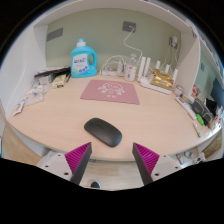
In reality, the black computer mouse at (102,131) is 53 millimetres wide.
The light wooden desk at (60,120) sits 259 millimetres from the camera.
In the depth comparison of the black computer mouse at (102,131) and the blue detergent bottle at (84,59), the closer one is the black computer mouse.
